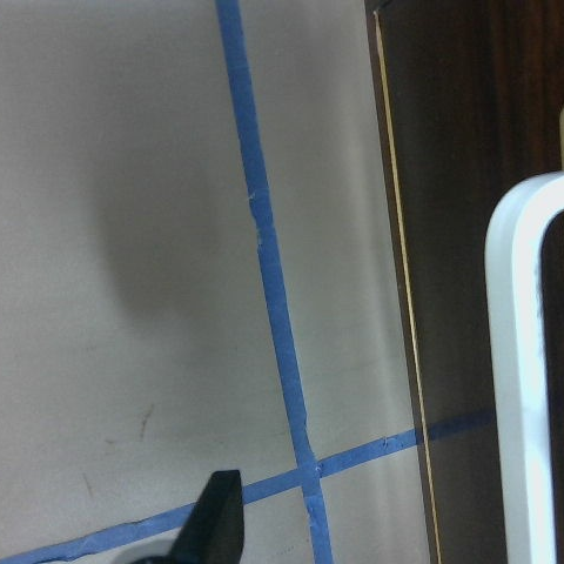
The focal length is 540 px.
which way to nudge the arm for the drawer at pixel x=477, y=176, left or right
Right, judging by the image.
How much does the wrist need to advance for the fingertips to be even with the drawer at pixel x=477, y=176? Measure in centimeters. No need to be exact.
The drawer at pixel x=477, y=176 is 5 centimeters ahead.
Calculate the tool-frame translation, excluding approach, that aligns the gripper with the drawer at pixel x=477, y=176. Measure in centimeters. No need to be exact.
The gripper should go 3 centimeters to the right and 9 centimeters up.
